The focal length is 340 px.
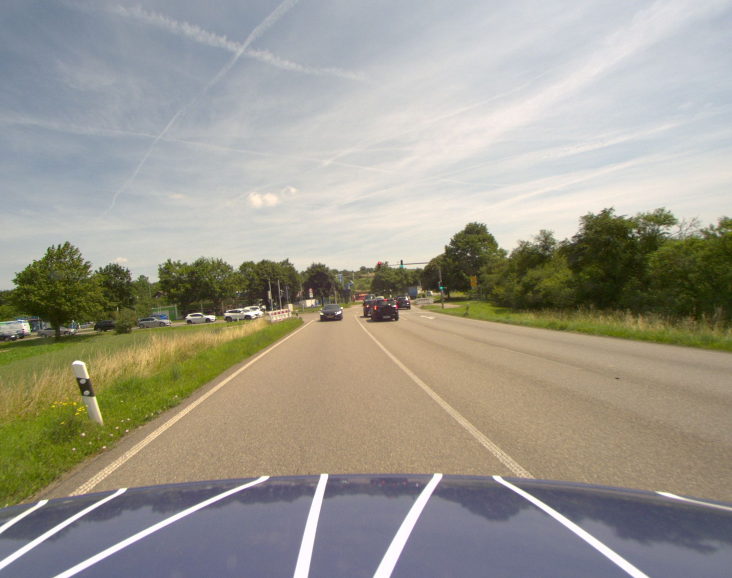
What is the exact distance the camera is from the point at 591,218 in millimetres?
26308

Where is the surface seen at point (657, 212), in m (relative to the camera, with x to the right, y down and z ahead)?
(16.41, -4.29, 21.95)

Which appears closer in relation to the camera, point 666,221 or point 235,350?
point 235,350

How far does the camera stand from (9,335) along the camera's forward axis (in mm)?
37879

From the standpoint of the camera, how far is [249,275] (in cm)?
6842

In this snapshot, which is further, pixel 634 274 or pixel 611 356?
pixel 634 274

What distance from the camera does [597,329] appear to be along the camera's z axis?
13.9 m

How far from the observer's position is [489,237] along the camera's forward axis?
216 ft

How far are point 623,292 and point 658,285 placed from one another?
1.78 meters

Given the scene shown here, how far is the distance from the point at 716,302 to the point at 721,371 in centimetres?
1357

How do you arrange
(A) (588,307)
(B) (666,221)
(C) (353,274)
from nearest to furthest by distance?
(B) (666,221) < (A) (588,307) < (C) (353,274)

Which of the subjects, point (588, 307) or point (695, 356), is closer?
point (695, 356)

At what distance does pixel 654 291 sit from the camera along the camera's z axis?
20708 millimetres

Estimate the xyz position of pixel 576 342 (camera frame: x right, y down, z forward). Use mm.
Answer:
(6756, 1811, 11936)

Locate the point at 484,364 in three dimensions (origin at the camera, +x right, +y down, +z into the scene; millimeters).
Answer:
(2800, 1872, 8585)

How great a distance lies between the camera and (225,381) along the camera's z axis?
23.5 ft

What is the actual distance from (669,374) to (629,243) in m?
21.0

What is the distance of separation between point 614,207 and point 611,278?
575cm

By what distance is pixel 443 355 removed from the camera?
10.1m

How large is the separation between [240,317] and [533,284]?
3224 centimetres

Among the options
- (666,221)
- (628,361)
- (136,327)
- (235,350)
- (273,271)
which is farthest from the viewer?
(273,271)

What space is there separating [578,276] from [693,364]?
2002 centimetres

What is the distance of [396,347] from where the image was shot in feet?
38.4
